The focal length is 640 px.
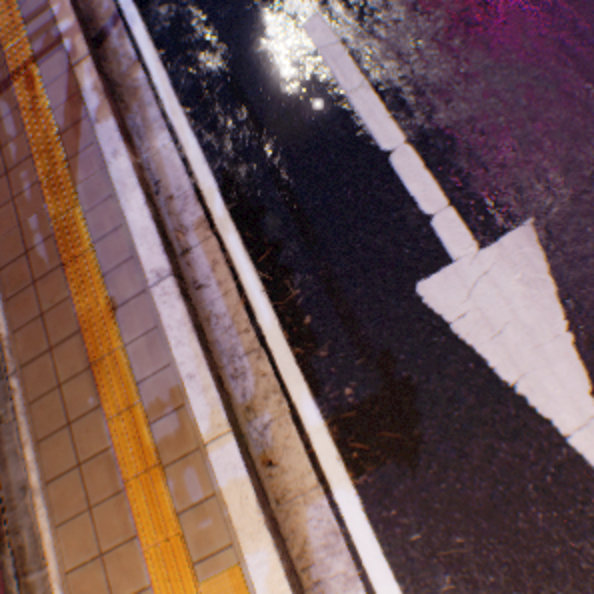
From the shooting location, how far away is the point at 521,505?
3.98 meters

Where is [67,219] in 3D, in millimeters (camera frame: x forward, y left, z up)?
(5732, 2115, 727)

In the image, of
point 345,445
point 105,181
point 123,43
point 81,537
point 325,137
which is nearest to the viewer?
point 345,445

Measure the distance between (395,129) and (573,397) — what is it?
7.71ft

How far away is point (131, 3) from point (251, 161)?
2.67 m

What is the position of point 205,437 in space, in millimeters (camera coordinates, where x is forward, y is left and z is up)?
(4615, 670, -991)

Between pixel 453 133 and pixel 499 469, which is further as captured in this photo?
pixel 453 133

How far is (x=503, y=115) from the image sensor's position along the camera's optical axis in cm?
472

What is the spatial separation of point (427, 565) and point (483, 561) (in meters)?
0.34

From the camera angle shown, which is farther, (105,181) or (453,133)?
(105,181)

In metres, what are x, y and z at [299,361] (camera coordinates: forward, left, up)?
(4.75, 0.00, -0.46)

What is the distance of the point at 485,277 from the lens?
444 centimetres

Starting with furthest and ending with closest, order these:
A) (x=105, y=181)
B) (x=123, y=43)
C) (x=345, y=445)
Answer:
(x=123, y=43) > (x=105, y=181) > (x=345, y=445)

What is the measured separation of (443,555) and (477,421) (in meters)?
0.84

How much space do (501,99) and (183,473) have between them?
11.8 feet

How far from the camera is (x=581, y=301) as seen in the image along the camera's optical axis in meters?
4.18

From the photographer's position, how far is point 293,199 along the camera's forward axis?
17.0ft

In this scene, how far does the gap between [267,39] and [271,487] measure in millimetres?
3894

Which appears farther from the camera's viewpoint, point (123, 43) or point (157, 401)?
point (123, 43)

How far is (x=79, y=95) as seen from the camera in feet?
20.2

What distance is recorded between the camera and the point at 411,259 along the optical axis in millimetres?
4664

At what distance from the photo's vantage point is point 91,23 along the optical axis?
22.0ft

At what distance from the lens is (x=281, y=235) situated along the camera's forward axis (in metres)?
5.11
